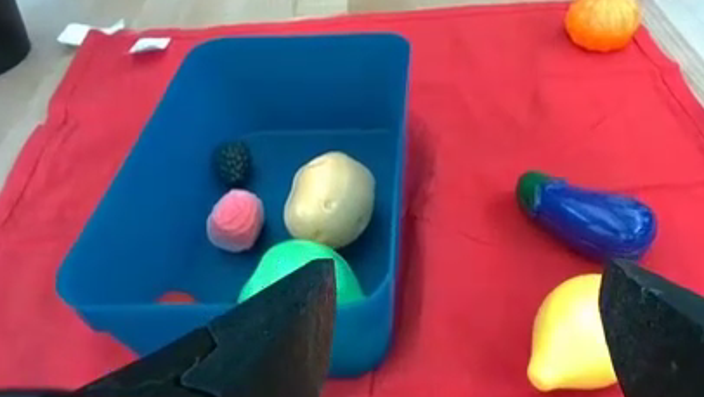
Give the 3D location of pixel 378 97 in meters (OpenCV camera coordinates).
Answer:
(0.018, -0.062, 0.346)

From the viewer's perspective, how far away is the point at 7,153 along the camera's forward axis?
0.396m

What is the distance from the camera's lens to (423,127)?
35.9cm

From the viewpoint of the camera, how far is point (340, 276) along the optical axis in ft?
0.749

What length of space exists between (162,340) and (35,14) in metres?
0.438

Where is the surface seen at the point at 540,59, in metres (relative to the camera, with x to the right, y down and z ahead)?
(0.139, -0.102, 0.397)

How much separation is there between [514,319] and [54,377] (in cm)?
20.4

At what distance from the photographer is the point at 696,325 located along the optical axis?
71mm

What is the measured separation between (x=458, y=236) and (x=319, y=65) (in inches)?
5.24

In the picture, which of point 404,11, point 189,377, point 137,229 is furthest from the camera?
point 404,11

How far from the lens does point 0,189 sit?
1.207 feet

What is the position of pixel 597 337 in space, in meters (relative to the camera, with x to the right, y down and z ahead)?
(0.094, 0.053, 0.205)

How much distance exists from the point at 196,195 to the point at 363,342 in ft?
0.475

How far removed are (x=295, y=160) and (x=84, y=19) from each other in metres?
0.300

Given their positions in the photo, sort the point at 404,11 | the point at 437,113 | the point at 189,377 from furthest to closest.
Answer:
the point at 404,11 → the point at 437,113 → the point at 189,377

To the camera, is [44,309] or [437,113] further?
[437,113]

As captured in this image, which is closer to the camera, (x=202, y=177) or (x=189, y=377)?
(x=189, y=377)

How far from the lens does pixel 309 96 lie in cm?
35.3

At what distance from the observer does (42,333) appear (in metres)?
0.280

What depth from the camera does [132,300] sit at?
25.5 centimetres

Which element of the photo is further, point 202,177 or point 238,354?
point 202,177

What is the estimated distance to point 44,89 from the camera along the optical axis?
0.449 meters

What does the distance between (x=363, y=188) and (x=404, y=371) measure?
0.092 m
